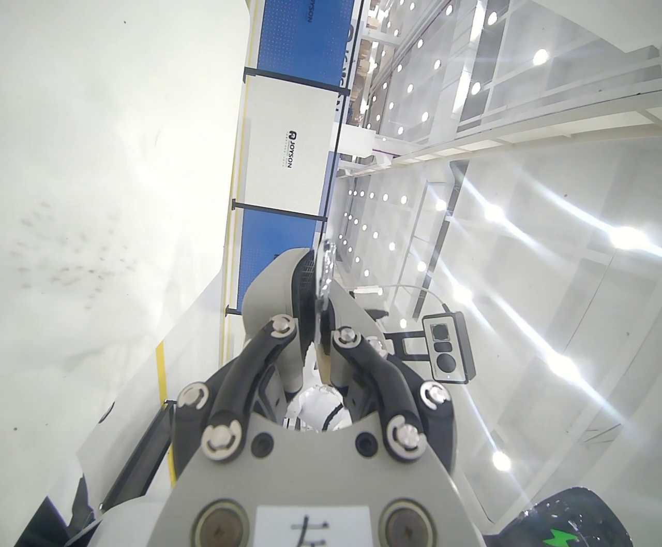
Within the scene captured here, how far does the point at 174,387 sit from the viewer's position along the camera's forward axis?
2.223m

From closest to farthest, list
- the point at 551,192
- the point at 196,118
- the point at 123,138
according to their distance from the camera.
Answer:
the point at 123,138 → the point at 196,118 → the point at 551,192

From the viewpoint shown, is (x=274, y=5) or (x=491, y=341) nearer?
(x=274, y=5)

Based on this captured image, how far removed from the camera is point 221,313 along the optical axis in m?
3.510

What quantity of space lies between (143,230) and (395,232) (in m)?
11.328

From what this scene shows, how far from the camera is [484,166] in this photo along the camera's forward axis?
8.445m

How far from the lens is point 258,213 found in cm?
319.7

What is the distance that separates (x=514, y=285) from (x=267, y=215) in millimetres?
7727

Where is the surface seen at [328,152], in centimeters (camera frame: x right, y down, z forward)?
(8.1, -146.4, 295.7)

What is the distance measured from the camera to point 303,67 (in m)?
2.582

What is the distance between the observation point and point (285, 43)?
2.490 m

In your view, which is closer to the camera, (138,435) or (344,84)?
(138,435)

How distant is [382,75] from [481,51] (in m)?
4.960

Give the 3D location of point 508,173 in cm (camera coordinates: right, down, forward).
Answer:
(608.6, -327.0, 776.6)

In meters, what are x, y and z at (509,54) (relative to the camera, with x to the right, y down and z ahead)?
(5.514, -6.457, 6.577)

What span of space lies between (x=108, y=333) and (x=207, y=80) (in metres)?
0.391

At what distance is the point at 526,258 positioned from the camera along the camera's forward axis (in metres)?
7.120

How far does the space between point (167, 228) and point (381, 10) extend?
48.450ft

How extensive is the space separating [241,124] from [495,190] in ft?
28.328

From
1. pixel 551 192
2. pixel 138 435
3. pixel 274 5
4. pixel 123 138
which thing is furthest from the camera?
pixel 551 192

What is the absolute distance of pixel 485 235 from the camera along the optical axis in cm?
808.1

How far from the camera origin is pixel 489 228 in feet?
26.329
